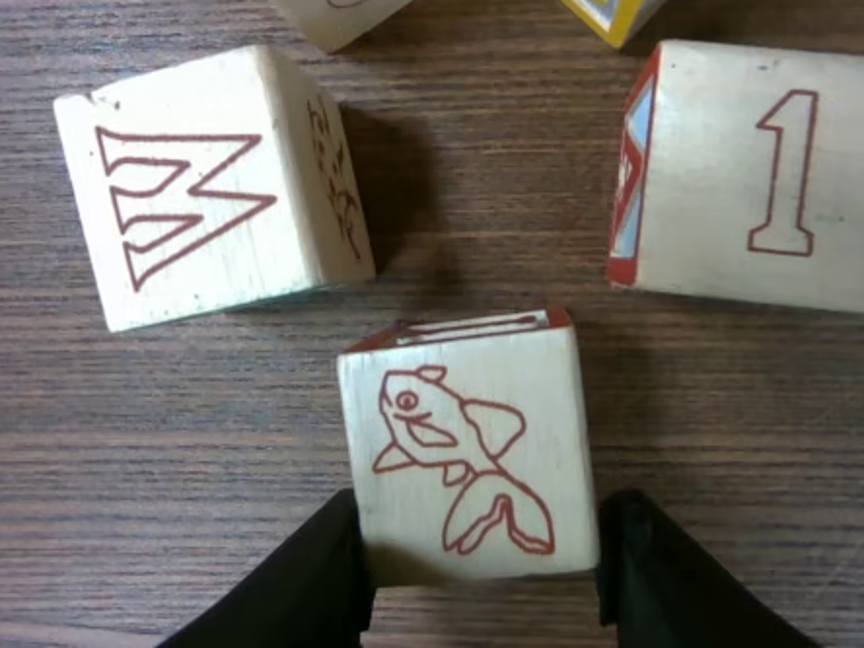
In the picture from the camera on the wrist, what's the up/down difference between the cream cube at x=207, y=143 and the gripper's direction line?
up by 5.6 cm

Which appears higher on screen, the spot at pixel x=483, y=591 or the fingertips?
the fingertips

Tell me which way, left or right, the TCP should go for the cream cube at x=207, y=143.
left

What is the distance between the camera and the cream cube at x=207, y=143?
7.6 cm

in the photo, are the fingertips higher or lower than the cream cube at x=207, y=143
lower

